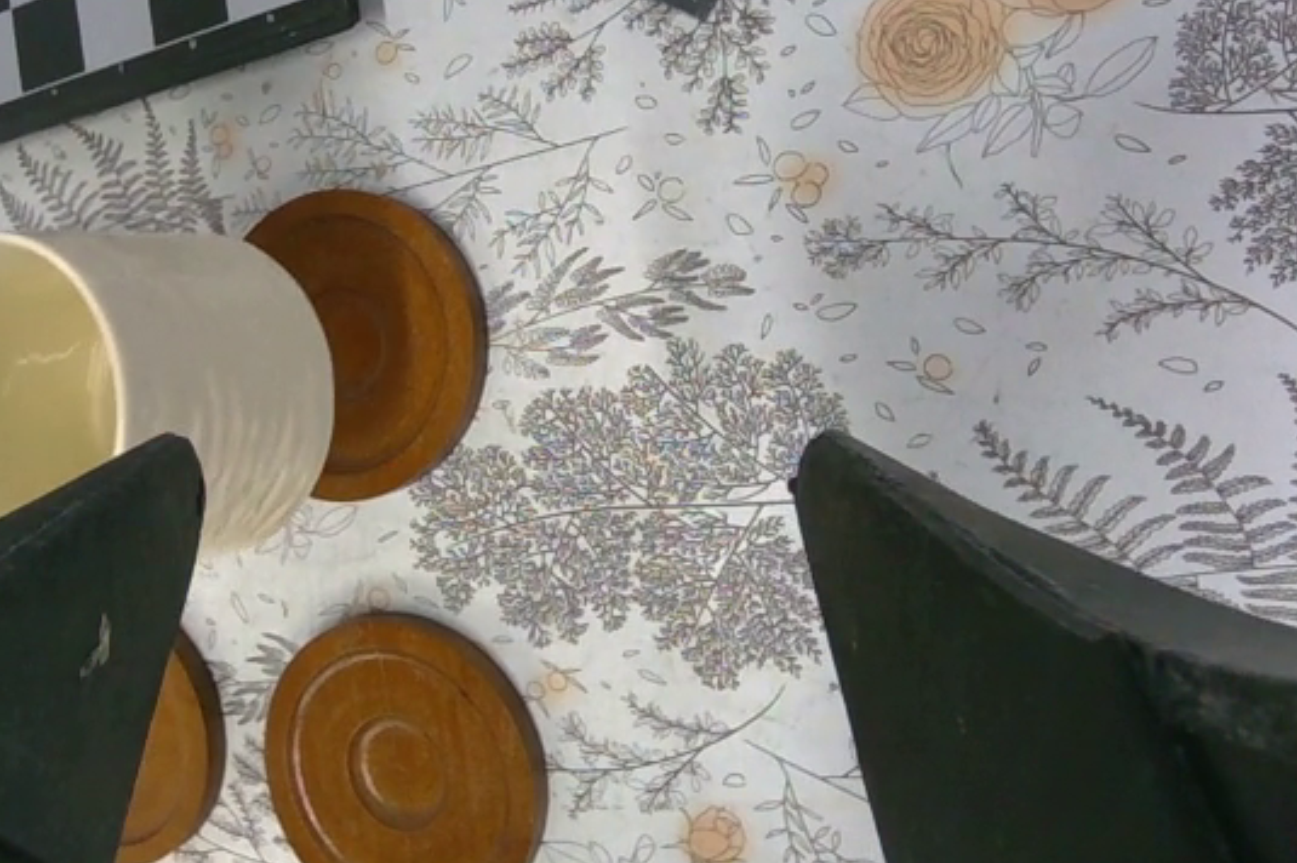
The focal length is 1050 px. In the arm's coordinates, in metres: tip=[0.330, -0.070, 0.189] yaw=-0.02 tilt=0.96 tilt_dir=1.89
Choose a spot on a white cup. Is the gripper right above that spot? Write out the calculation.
White cup: at (127, 347)
Going straight down, the gripper lands at: (768, 386)
Offset right in the picture ≈ -0.125 m
Offset up in the picture ≈ 0.013 m
Picture right, in the arm's axes = (cos(yaw), sin(yaw)) = (cos(-0.02), sin(-0.02)) = (1.000, -0.020)
Picture up, in the arm's axes = (-sin(yaw), cos(yaw)) = (0.020, 1.000)
Move = offset right × picture right + offset up × picture up = -0.125 × (1.000, -0.020) + 0.013 × (0.020, 1.000) = (-0.125, 0.015) m
New position = tip + move = (0.330, -0.070) + (-0.125, 0.015) = (0.205, -0.055) m
Distance to move = √((-0.125)² + 0.015²) = 0.126 m
Lined up (within 0.02 m)? 0.126 ≥ 0.02, so no
